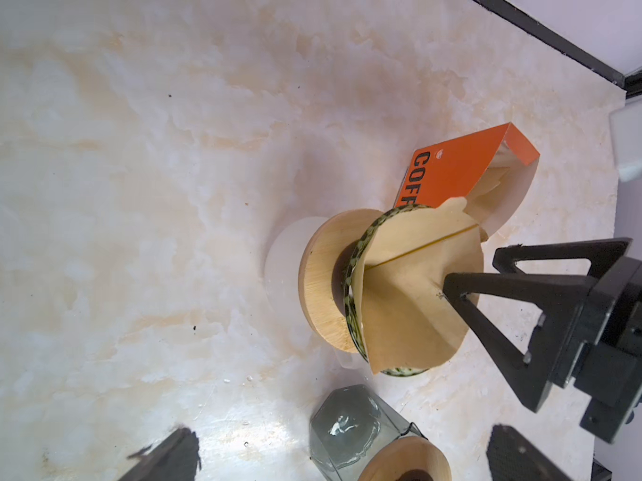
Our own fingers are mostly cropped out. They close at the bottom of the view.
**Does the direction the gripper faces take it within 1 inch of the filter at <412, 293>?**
No.

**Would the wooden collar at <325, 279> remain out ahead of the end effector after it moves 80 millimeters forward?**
Yes.

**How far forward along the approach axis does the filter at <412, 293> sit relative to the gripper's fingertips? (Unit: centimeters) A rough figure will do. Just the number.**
13

